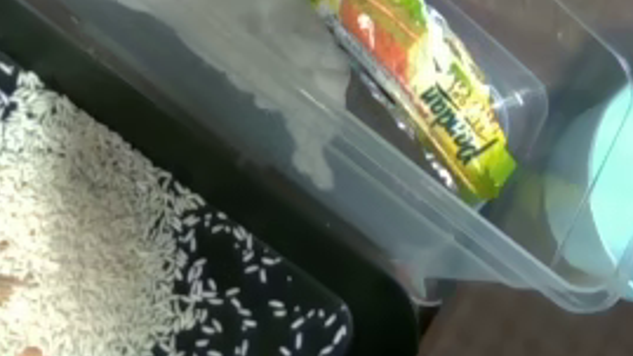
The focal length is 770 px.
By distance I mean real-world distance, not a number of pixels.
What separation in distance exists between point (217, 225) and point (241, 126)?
0.05 metres

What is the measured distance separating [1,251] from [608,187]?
255 mm

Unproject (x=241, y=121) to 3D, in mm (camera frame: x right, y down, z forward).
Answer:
(-33, -24, 323)

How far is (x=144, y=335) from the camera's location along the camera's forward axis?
32.1cm

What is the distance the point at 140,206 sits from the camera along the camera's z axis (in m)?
0.33

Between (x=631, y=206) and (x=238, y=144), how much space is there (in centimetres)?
16.1

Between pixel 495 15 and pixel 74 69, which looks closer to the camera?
pixel 74 69

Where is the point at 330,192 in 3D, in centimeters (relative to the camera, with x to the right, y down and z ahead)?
(0.5, 0.6, 34.3)

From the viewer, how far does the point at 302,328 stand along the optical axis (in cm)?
35.4

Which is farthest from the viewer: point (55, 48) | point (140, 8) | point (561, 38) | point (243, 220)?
point (561, 38)

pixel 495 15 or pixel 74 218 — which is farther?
pixel 495 15

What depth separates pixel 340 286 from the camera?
360 mm

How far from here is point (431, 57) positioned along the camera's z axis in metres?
0.39

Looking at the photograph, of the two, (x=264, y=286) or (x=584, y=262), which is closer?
(x=584, y=262)

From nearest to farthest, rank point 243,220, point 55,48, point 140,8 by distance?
point 140,8 < point 55,48 < point 243,220

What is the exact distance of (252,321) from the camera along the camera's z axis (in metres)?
0.34

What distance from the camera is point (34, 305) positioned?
0.30 meters

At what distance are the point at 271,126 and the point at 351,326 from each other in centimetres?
10.6

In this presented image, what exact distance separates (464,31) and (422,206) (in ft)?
0.47

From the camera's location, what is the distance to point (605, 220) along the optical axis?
12.87 inches

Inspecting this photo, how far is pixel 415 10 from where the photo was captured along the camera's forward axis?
0.38 meters

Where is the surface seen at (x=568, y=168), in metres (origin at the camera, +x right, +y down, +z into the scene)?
(0.113, -0.005, 0.371)

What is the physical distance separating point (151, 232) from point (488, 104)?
17.7 cm
